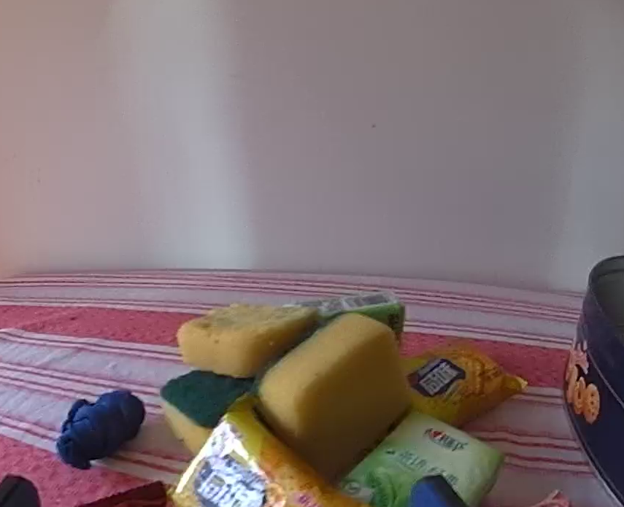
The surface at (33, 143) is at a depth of 40 centimetres.
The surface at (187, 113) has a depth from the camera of 38 centimetres.
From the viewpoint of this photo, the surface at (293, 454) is 15 centimetres away.
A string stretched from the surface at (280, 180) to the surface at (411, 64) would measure 15 centimetres.
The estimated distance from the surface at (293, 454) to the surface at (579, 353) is 17 centimetres.
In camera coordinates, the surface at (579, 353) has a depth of 21 centimetres.
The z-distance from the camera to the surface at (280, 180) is 39 centimetres.
